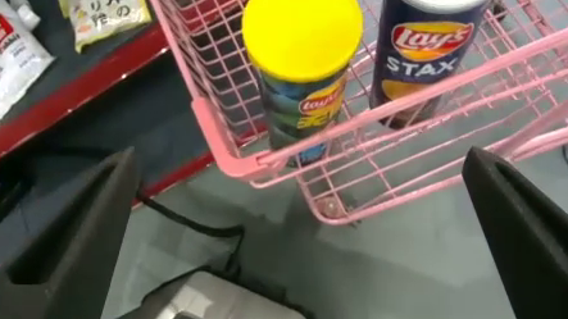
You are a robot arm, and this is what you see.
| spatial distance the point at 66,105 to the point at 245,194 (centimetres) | 45.1 |
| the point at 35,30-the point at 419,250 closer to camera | point at 35,30 |
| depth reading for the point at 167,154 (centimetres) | 99.5 |
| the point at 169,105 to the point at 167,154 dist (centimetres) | 11.8 |
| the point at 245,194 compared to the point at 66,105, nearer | point at 66,105 |
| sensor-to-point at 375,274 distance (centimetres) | 89.5 |
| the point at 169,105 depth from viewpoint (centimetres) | 100.6 |
